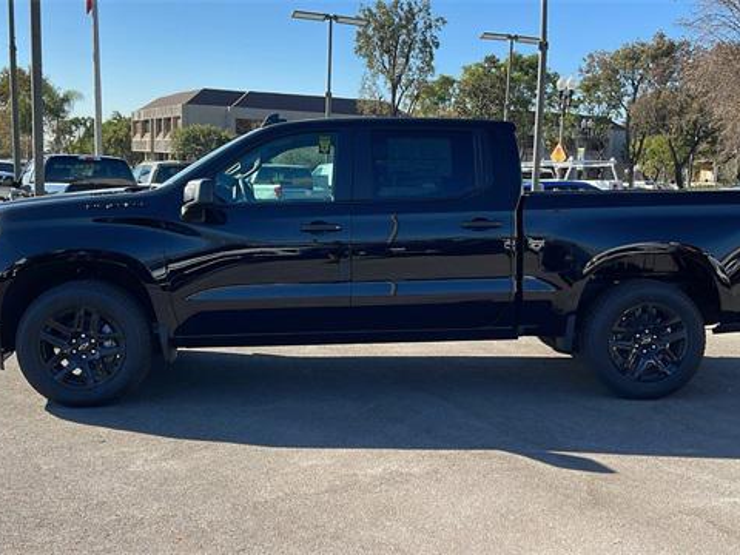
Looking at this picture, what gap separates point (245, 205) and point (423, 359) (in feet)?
7.77

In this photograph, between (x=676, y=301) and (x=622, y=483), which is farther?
(x=676, y=301)

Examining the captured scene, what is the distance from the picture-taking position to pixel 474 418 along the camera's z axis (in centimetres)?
531

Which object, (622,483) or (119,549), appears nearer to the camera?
(119,549)

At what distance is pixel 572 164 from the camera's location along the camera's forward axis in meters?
33.6

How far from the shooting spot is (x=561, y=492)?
4.11m

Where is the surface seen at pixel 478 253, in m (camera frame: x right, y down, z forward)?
(0.75, -0.17, 5.50)

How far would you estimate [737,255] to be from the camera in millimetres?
5646

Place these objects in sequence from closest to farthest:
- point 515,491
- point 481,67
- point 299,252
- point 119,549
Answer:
point 119,549
point 515,491
point 299,252
point 481,67

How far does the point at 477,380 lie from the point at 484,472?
200 centimetres

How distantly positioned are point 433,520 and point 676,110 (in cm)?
4332

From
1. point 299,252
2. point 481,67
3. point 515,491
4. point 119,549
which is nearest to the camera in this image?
point 119,549

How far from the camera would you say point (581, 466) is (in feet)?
14.6

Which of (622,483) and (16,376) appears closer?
(622,483)

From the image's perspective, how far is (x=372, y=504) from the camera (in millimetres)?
3959

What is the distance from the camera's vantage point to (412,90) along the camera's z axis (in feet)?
112

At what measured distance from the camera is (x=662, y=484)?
4.22 meters

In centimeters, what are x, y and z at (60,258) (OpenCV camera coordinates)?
(-204, -13, 527)

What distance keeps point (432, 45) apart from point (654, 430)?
30483 millimetres

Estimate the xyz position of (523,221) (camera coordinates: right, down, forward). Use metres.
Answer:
(1.07, -0.39, 5.55)

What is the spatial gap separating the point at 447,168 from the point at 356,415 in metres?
1.83

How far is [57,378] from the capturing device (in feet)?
17.8

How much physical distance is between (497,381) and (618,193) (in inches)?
68.1
